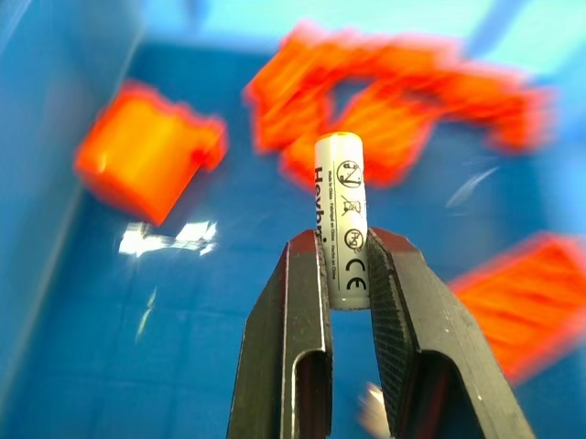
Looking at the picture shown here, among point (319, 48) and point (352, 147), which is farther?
point (319, 48)

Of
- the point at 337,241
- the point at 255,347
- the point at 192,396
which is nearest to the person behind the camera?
the point at 255,347

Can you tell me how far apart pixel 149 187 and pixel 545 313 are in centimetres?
17.5

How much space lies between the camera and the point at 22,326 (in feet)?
0.48

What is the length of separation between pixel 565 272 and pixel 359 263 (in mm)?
121

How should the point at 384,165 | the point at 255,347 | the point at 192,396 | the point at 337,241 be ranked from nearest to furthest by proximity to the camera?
the point at 255,347, the point at 337,241, the point at 192,396, the point at 384,165

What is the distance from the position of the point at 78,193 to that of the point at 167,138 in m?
0.05

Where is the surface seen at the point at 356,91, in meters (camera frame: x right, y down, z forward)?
(0.038, -0.071, 0.201)

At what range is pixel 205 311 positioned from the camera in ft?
0.51

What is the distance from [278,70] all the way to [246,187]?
0.07m

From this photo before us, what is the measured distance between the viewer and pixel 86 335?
0.15 m

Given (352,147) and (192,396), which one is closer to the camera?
(352,147)

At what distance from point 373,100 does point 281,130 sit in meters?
0.06

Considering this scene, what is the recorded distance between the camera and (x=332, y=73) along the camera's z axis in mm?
203

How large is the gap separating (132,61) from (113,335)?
152 millimetres

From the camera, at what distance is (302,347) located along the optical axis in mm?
59

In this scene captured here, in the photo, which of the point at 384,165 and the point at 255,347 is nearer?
the point at 255,347

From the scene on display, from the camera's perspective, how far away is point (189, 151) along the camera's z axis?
0.17 metres

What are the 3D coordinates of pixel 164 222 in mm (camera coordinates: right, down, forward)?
(-58, 2, 170)

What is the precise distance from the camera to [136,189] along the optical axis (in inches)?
6.12

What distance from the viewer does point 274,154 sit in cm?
18.5

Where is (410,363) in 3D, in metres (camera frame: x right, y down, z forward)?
(0.020, 0.024, 0.059)

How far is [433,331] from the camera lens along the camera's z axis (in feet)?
0.20
